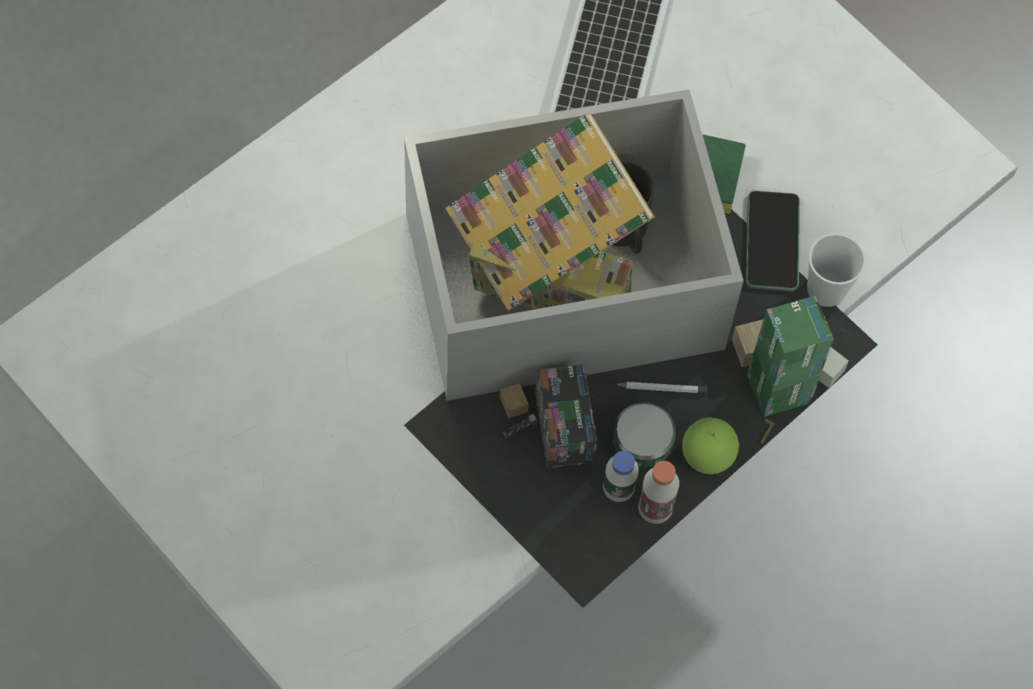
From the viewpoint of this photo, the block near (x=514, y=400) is 3.25 m away.
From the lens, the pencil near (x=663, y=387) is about 3.28 m away.
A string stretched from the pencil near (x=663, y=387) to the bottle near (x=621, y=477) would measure 0.19 m.
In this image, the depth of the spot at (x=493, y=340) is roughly 3.13 m.
